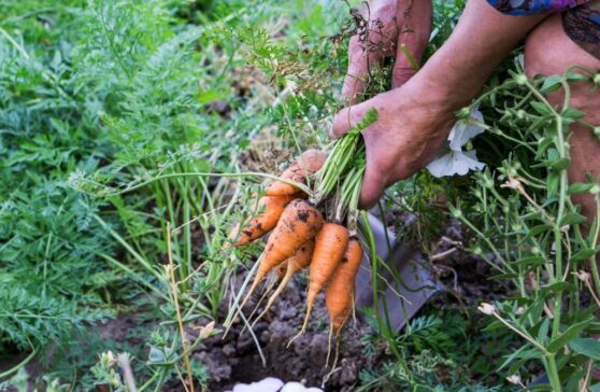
What's the depth to the carrot with soil on it at (x=286, y=239)? Use m. Just the number.
1.078
Measure longest side of the carrot with soil on it at (x=286, y=239). Use m. Just the number.
0.137
Compute the depth of the metal trowel at (x=398, y=285) in camera coordinates. Use m. Just the number.
1.193
